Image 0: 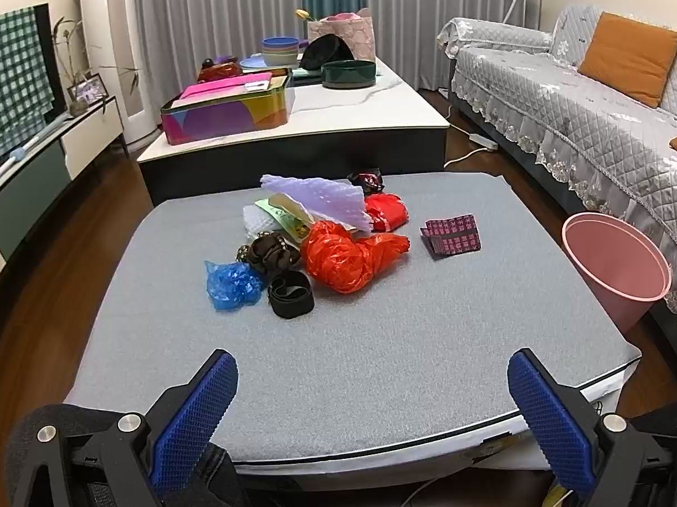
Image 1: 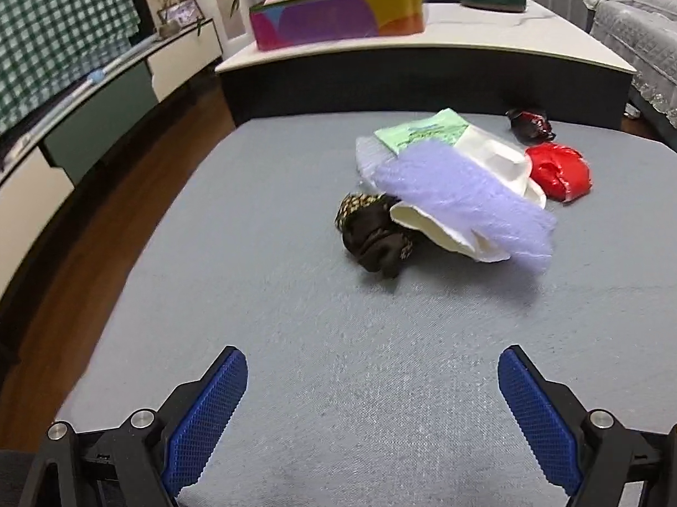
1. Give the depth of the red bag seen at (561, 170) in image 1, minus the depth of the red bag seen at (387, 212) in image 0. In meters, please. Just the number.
-0.209
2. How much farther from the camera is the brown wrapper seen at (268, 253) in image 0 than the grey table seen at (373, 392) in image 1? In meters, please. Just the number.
0.183
